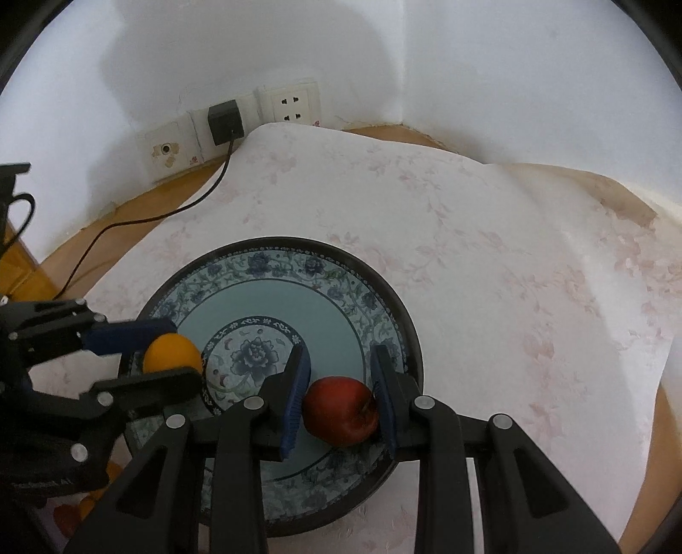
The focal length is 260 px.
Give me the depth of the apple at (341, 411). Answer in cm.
9 cm from the camera.
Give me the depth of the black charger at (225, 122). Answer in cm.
23 cm from the camera.
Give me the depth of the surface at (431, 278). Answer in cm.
17 cm from the camera.
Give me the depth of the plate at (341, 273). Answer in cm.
16 cm from the camera.
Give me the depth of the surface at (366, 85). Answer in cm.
32 cm from the camera.
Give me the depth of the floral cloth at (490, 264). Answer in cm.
18 cm from the camera.
